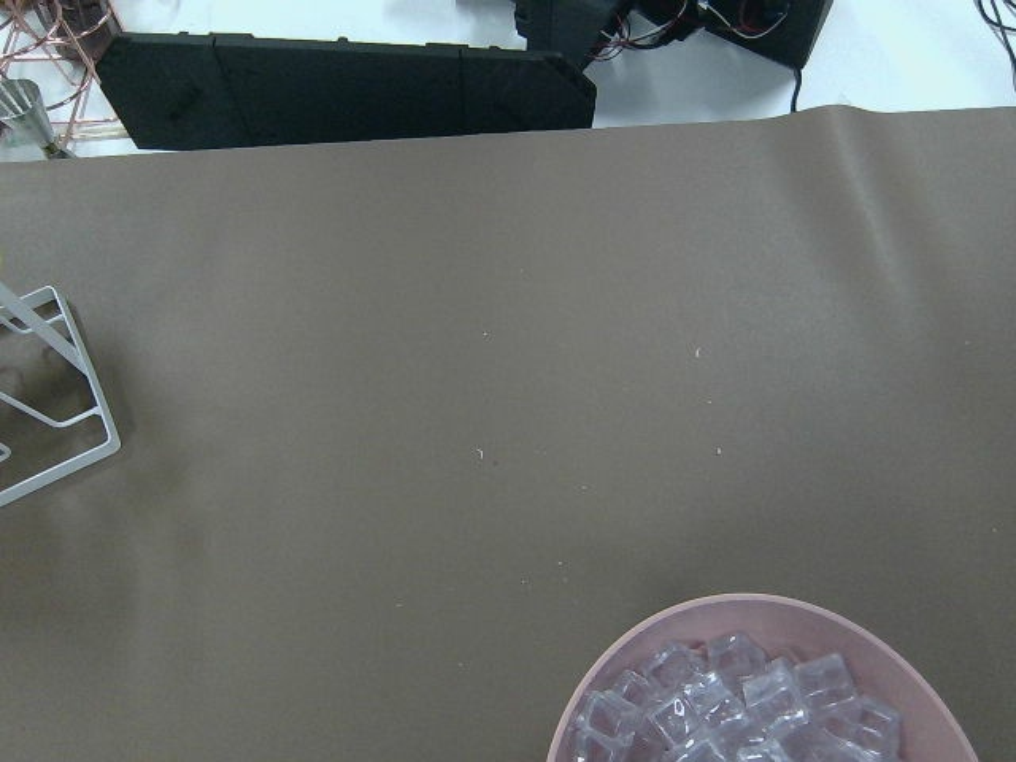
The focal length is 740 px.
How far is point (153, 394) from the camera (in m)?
0.486
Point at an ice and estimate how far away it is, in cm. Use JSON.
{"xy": [735, 654], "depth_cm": 38.3}
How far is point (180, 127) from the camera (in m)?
0.621
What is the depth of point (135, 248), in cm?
53.1
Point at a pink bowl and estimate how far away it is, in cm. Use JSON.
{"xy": [791, 627], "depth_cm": 36.8}
